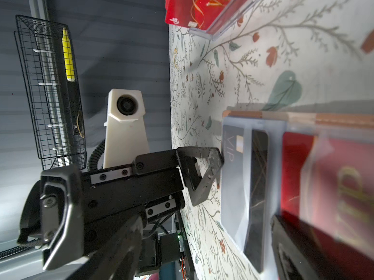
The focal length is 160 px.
Relative to my fingertips, how far to the side is the red VIP card located at (347, 187)?
(a) left by 5.7cm
(b) right by 5.7cm
Answer: b
Looking at the wrist feed, should the fingers be moved up or down to point at the red VIP card located at (347, 187)?
(a) down
(b) up
Answer: b
what is distance of the red VIP card located at (347, 187) to the camera
(a) 6.5cm
(b) 3.0cm
Answer: a
